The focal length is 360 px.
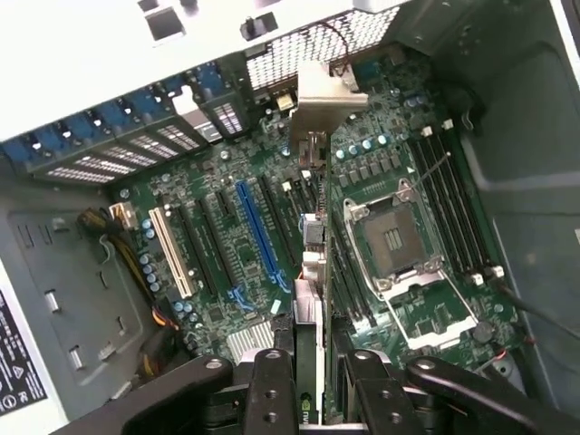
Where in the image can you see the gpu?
(313, 273)

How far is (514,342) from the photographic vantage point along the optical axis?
1.127 feet

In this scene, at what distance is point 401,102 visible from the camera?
0.334 m

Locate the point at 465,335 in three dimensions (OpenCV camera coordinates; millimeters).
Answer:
(170, 110, 341)

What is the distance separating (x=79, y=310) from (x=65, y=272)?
1.08 inches

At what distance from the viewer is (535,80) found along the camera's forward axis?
22.1cm

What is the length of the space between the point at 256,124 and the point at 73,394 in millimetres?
249

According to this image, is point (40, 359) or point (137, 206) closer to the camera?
point (40, 359)

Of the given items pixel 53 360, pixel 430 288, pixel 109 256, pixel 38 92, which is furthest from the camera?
pixel 430 288

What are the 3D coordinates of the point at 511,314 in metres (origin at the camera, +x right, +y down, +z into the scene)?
(0.216, 0.090, 0.343)

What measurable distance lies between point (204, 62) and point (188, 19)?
20.2cm

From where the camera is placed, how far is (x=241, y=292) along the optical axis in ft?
1.100

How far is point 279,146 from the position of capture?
0.333 metres

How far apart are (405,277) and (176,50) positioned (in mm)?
264

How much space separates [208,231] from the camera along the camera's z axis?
0.332m

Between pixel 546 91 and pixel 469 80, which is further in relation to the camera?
pixel 469 80

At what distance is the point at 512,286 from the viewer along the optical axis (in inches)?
13.20

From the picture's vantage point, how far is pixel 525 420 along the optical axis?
0.076m
